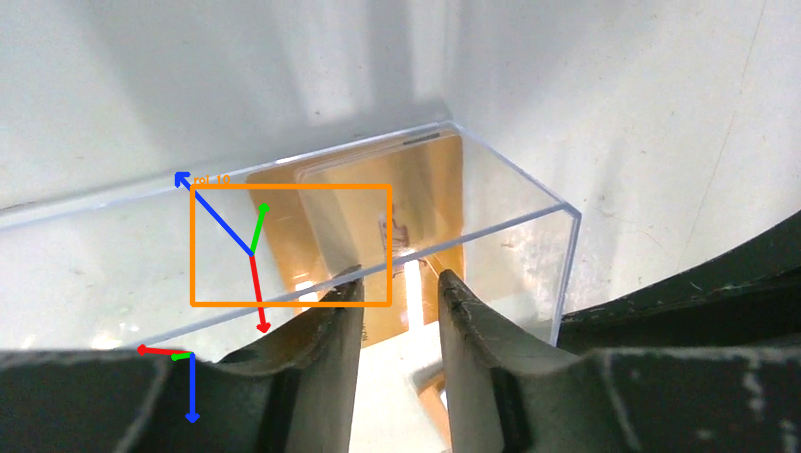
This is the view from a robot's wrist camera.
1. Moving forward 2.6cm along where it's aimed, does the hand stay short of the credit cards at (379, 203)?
no
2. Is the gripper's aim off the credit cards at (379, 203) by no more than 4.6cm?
yes
